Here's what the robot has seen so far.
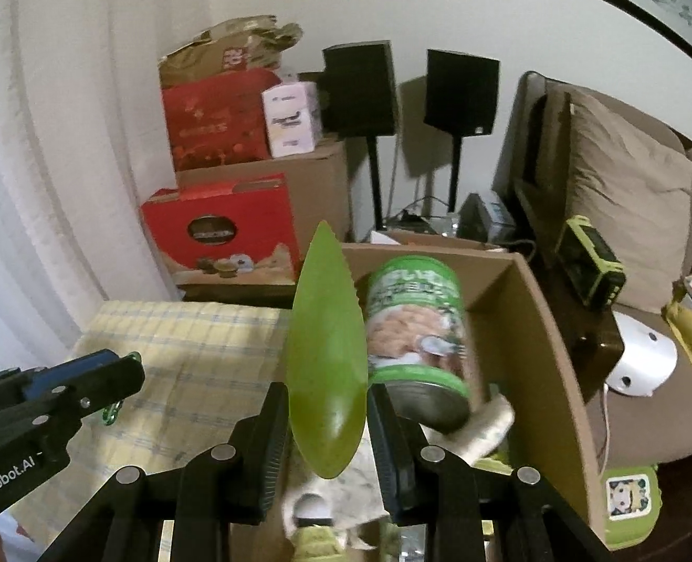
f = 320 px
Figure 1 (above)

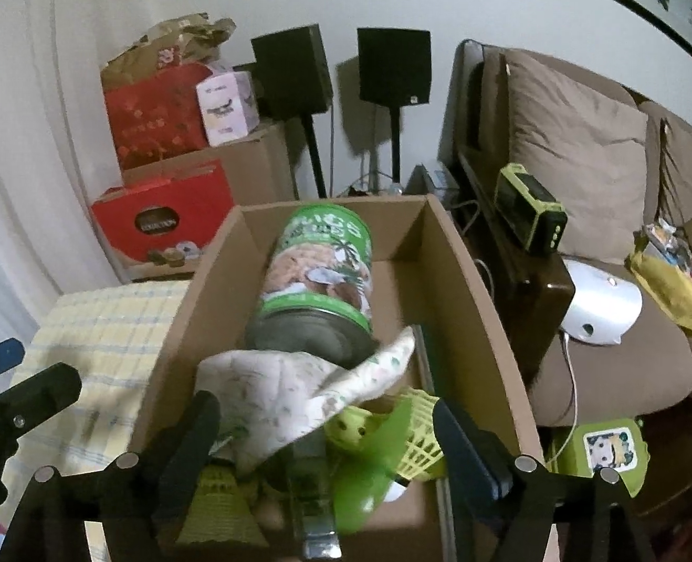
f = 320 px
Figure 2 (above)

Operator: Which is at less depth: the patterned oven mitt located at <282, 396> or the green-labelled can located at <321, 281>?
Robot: the patterned oven mitt
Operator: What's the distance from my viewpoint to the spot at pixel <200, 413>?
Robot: 0.09 meters
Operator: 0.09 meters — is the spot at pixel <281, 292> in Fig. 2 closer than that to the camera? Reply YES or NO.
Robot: NO
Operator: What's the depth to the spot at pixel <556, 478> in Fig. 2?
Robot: 0.06 meters
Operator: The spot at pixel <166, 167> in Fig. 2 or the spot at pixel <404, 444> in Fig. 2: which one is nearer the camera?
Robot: the spot at pixel <404, 444> in Fig. 2
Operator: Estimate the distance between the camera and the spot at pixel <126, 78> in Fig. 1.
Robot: 0.42 meters
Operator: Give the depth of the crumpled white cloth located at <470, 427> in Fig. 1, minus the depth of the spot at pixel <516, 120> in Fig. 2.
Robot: -0.41 meters
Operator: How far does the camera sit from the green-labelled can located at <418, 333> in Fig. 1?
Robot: 0.22 meters
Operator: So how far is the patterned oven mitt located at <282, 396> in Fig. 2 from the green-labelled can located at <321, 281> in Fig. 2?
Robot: 0.08 meters
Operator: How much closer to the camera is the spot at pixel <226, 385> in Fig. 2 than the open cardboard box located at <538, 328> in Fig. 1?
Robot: 0.05 meters
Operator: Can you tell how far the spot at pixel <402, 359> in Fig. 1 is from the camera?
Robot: 0.21 meters
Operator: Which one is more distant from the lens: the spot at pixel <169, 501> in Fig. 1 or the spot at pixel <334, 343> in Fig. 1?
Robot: the spot at pixel <334, 343> in Fig. 1
